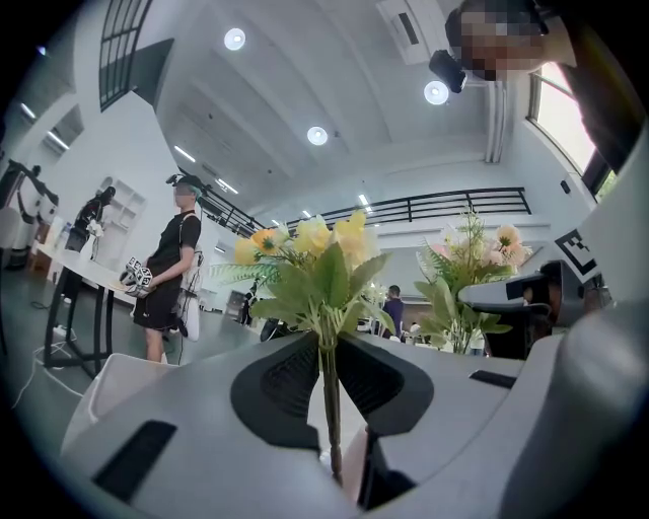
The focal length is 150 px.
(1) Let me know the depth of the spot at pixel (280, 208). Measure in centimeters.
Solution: 709.6 cm.
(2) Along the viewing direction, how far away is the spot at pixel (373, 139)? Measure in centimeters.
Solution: 396.7 cm.
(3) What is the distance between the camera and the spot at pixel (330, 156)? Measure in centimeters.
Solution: 477.7 cm.
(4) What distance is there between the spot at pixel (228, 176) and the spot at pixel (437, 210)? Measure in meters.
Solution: 7.812 m.
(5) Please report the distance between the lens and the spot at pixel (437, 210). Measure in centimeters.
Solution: 281.7 cm.
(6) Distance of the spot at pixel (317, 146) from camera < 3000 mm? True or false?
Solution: False.
